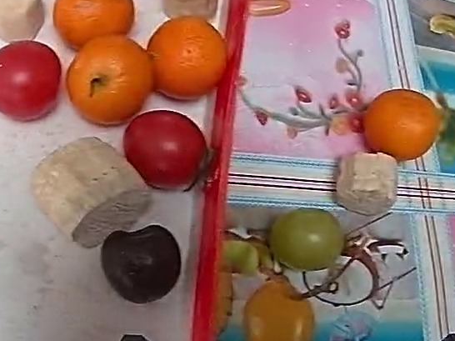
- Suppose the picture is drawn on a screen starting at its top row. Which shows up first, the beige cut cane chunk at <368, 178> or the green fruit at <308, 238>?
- the beige cut cane chunk
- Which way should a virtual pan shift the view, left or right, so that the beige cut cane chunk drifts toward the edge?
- left
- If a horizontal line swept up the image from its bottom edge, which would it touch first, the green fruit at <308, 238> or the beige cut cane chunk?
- the green fruit
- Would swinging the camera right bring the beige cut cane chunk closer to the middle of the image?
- yes
